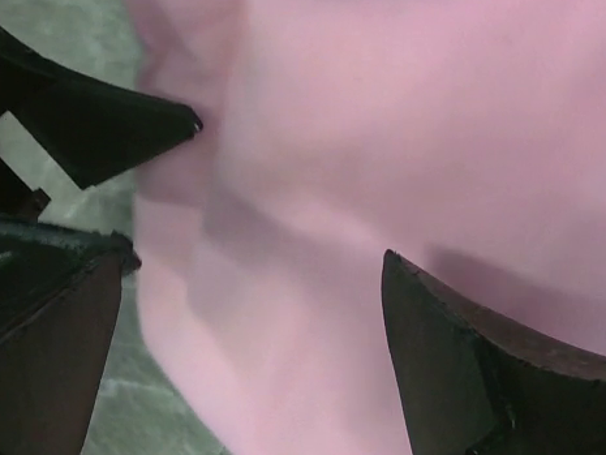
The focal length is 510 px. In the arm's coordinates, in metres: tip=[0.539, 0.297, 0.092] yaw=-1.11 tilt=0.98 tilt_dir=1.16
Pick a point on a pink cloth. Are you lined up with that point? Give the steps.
Pink cloth: at (463, 107)
Spot straight below the gripper: (333, 237)
Error right in the image ≈ 0.042 m
Error up in the image ≈ 0.045 m
Image right, in the arm's axes = (cos(yaw), sin(yaw)) = (cos(-1.11), sin(-1.11)) = (0.445, -0.896)
Image up, in the arm's axes = (-sin(yaw), cos(yaw)) = (0.896, 0.445)
Move = error right · image right + error up · image up = 0.042 · (0.445, -0.896) + 0.045 · (0.896, 0.445) = (0.059, -0.018) m
New position = tip + move = (0.539, 0.297) + (0.059, -0.018) = (0.598, 0.279) m
Length of the move = √(0.059² + (-0.018)²) = 0.062 m
Lined up (within 0.02 m)? 0.062 ≥ 0.02, so no
